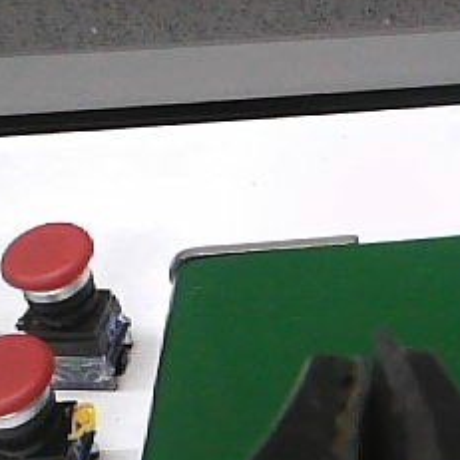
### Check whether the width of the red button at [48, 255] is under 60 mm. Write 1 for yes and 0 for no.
1

